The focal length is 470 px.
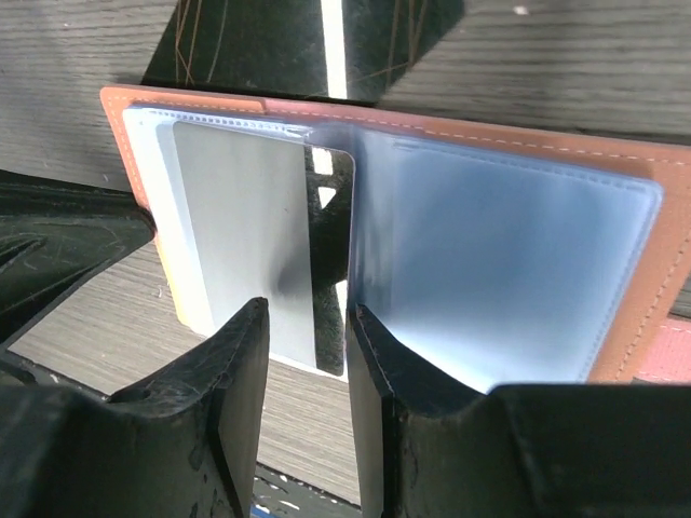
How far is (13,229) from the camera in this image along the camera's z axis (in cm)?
13.5

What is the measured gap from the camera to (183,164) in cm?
14.1

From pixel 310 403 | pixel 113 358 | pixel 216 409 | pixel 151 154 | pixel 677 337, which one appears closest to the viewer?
pixel 216 409

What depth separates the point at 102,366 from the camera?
0.922 feet

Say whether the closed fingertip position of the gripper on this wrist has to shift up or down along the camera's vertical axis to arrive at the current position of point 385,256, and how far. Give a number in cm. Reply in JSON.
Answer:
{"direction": "up", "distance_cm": 1.8}

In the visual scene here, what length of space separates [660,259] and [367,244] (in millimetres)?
66

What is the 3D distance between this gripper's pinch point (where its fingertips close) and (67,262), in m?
0.086

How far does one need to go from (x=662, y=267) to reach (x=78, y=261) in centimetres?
17.0

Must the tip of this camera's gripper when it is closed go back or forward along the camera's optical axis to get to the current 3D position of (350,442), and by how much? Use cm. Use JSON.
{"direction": "forward", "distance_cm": 5.9}

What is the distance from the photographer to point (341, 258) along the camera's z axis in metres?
0.136

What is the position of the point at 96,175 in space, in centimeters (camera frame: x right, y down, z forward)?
(-9.6, -3.2, 17.3)

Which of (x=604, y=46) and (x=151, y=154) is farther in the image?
(x=151, y=154)

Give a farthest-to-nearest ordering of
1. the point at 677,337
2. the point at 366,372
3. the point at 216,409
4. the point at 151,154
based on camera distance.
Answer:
the point at 151,154, the point at 677,337, the point at 366,372, the point at 216,409

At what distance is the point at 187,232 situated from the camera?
15.8cm

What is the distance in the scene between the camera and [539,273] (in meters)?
0.112

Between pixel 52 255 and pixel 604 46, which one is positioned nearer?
pixel 604 46

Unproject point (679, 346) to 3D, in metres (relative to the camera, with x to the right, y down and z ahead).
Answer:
(0.079, 0.021, 0.115)

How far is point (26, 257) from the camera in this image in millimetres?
145

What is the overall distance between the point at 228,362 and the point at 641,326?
94 millimetres

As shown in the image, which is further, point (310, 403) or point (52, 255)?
point (310, 403)

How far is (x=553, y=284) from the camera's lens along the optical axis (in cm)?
11.2

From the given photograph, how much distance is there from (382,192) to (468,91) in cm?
3.1

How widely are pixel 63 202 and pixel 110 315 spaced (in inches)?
4.25

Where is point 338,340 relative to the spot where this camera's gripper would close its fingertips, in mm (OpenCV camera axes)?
(10, 10, 7)

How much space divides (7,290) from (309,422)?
0.435ft

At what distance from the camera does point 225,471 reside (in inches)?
2.96

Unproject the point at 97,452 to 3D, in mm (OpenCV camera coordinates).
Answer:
(-21, 17, 39)
